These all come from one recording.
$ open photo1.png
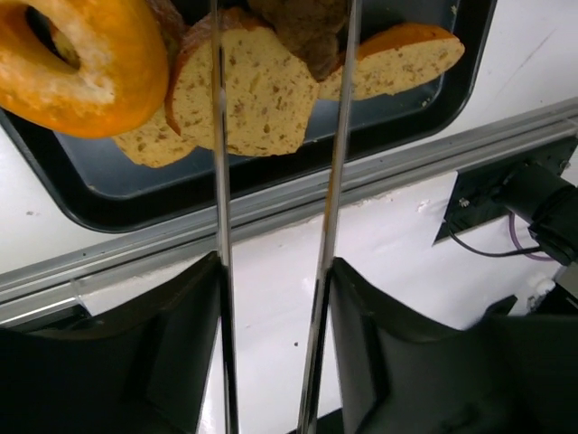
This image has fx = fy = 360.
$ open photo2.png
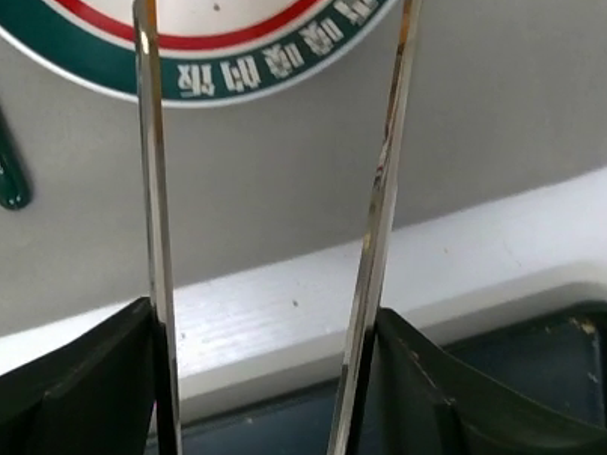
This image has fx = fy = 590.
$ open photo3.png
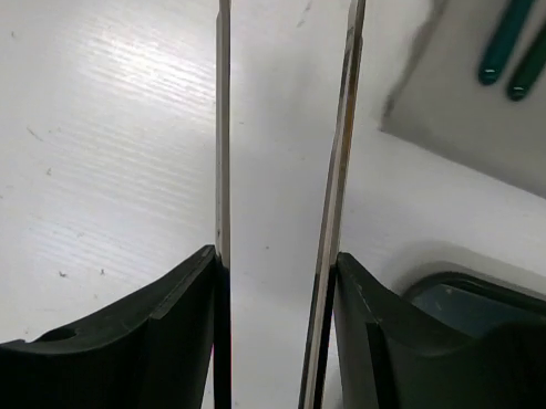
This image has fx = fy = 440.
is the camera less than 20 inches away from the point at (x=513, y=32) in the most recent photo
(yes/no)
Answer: Yes.
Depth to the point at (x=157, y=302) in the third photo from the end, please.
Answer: 3.6 inches.
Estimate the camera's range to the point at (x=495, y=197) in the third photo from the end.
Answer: 18.1 inches.
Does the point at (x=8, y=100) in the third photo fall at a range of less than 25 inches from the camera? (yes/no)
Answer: Yes.
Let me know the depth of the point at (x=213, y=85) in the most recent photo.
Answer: 10.5 inches.
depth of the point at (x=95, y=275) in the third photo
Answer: 11.5 inches.
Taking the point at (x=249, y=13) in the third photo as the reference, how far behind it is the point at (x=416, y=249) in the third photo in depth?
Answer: 1.5 inches.
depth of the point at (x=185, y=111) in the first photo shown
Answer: 7.6 inches.
